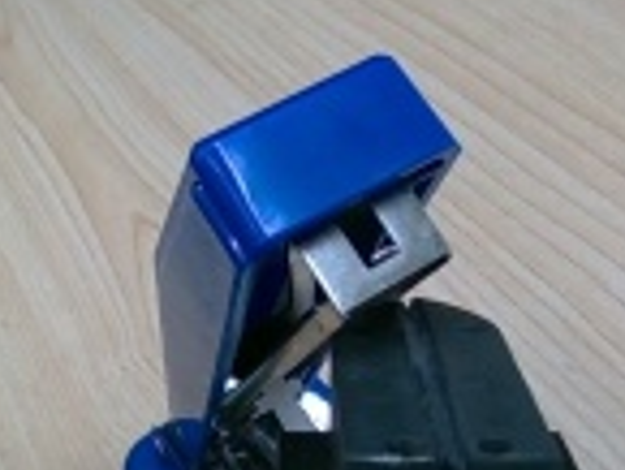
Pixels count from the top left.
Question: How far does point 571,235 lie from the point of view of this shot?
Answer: approximately 24.9 centimetres

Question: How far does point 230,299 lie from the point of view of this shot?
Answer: approximately 11.0 centimetres

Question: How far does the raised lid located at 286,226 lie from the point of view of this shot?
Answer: approximately 9.8 centimetres

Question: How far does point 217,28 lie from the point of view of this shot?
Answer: approximately 36.4 centimetres

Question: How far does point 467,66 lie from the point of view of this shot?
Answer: approximately 31.8 centimetres

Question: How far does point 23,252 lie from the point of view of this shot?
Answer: approximately 27.7 centimetres

